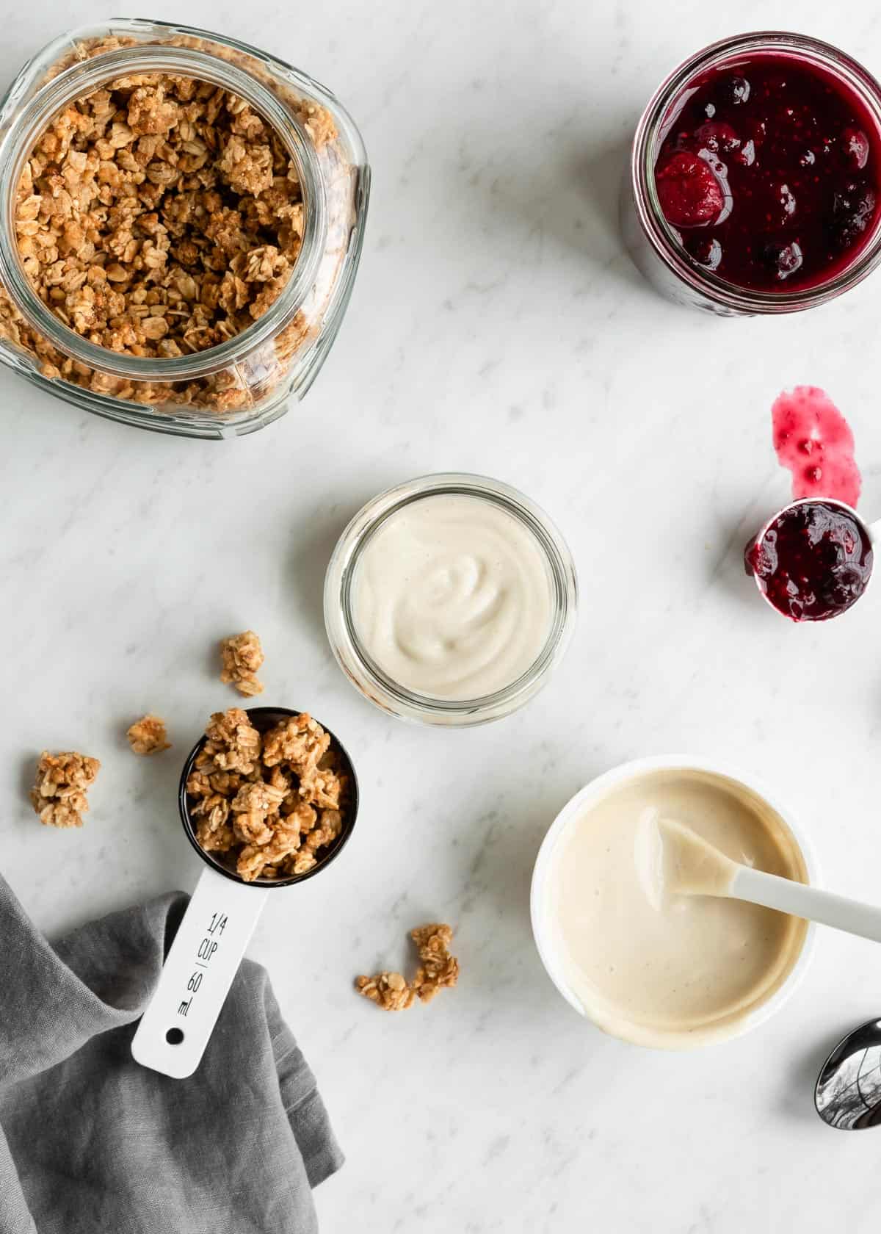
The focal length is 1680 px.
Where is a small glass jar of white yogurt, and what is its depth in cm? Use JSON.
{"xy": [451, 599], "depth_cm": 54.7}
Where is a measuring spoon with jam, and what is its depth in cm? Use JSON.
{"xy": [812, 559], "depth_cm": 54.3}
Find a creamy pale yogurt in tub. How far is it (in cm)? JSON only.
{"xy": [663, 932], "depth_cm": 54.7}
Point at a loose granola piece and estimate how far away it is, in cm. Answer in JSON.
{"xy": [424, 974], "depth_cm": 55.6}
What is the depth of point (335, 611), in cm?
54.3
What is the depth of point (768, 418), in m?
0.560
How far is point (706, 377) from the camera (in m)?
0.558
